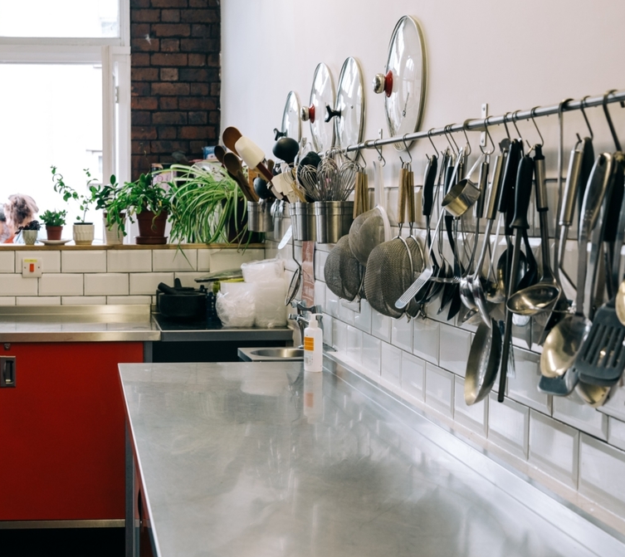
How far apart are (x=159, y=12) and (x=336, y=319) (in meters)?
3.23

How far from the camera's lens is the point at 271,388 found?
2215 millimetres

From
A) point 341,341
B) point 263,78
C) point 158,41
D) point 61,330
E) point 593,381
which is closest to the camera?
point 593,381

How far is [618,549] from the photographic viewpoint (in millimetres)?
1090

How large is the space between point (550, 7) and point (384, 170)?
0.89 meters

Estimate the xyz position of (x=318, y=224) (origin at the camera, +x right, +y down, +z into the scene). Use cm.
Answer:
(2, -16, 233)

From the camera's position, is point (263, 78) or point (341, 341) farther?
point (263, 78)

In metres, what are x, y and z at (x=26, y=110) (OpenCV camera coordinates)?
(-1.85, -1.08, 5.21)

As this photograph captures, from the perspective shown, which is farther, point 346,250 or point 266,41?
point 266,41

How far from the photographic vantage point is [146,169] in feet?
16.8

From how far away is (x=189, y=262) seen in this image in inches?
148

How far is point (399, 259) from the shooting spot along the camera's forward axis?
71.8 inches

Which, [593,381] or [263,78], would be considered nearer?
[593,381]

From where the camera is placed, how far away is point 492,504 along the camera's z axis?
1.33 meters

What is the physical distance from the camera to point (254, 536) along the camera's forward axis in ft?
3.81

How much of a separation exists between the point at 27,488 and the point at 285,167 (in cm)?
163

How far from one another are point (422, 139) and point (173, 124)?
345cm

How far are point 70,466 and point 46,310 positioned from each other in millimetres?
787

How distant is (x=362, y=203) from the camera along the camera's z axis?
2.23 metres

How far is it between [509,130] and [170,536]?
0.95 metres

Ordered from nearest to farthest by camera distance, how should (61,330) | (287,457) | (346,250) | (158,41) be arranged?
(287,457) → (346,250) → (61,330) → (158,41)

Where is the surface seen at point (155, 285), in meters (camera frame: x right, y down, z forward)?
(-0.73, 0.03, 3.74)

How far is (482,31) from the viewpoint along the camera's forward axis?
5.38 feet
